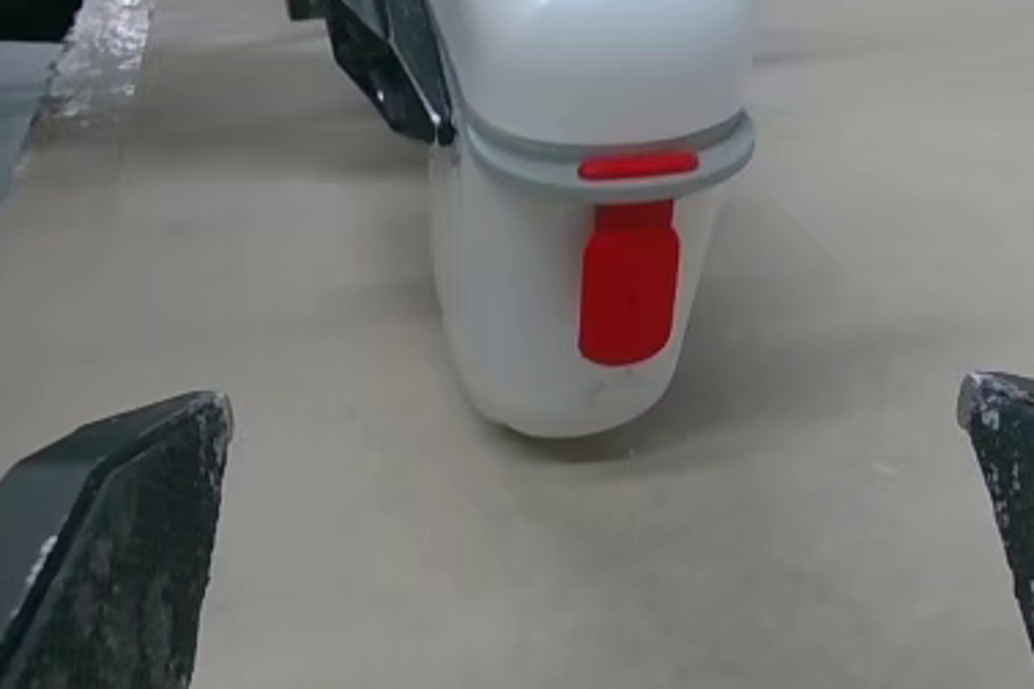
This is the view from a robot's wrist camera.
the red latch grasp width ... 0.6 inches
